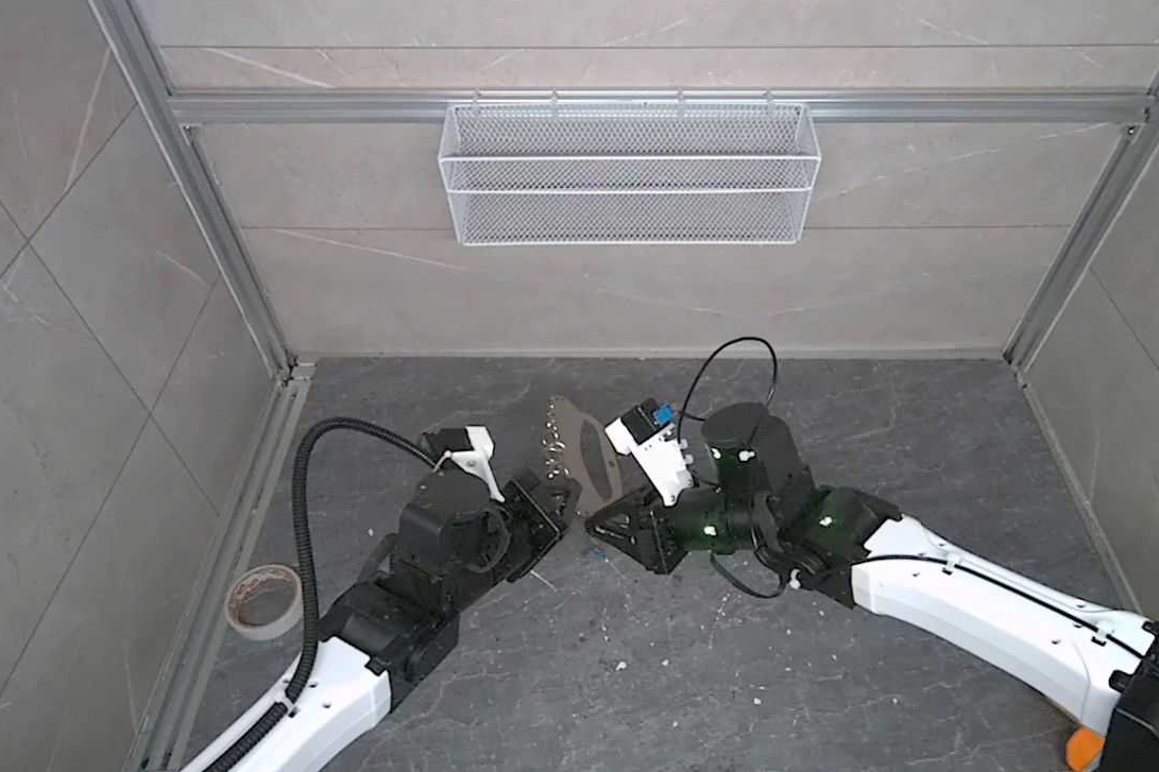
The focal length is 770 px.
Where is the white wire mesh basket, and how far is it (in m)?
(708, 182), 0.897 m
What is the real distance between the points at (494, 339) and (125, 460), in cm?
54.2
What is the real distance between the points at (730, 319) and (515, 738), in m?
0.684
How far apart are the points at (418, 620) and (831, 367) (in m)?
0.846
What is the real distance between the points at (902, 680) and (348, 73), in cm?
96.2
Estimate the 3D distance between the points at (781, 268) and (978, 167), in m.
0.283
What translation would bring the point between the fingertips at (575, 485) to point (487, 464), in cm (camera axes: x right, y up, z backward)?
-7.8, 2.4, 6.2
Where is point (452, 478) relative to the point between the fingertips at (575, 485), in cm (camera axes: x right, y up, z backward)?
-8.6, 2.0, 17.6
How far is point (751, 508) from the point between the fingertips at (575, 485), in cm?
21.8
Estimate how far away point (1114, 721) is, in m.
0.434
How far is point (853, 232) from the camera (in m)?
1.088
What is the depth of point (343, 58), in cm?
90.0
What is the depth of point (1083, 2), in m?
0.859
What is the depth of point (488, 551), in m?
0.612
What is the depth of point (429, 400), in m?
1.177
